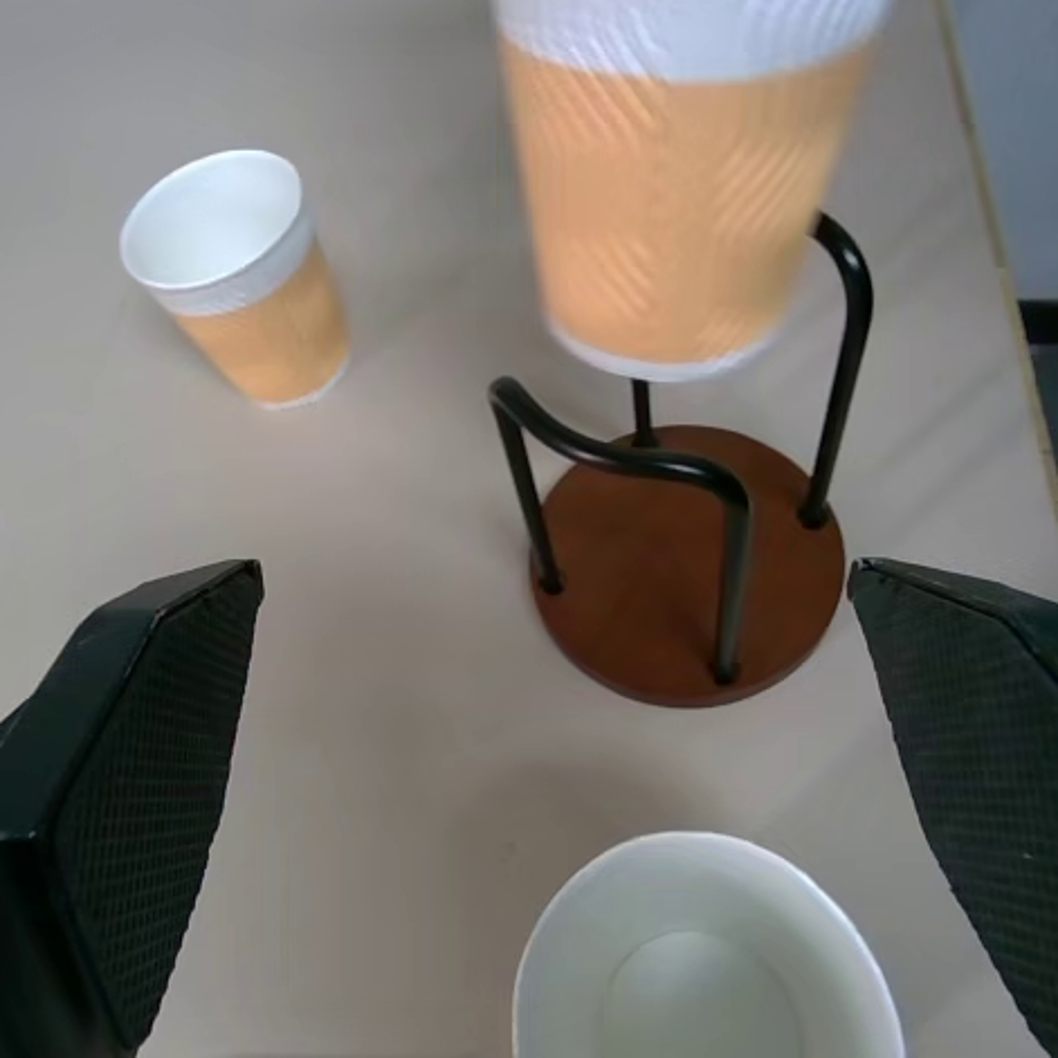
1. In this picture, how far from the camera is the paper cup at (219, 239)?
About 35.3 cm.
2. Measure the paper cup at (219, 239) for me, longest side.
About 10.1 cm.
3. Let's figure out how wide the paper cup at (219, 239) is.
About 6.4 cm.
